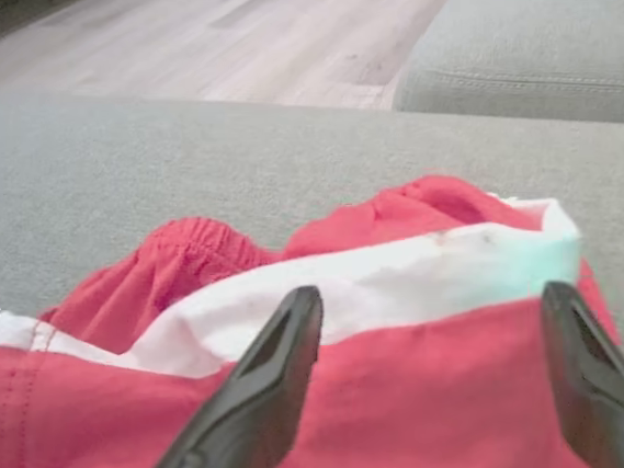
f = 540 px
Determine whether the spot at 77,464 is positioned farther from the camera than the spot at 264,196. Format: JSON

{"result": false}

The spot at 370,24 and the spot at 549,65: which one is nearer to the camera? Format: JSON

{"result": "spot at 549,65"}

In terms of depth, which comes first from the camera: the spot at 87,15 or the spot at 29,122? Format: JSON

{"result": "spot at 29,122"}

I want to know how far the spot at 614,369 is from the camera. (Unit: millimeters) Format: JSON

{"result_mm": 77}

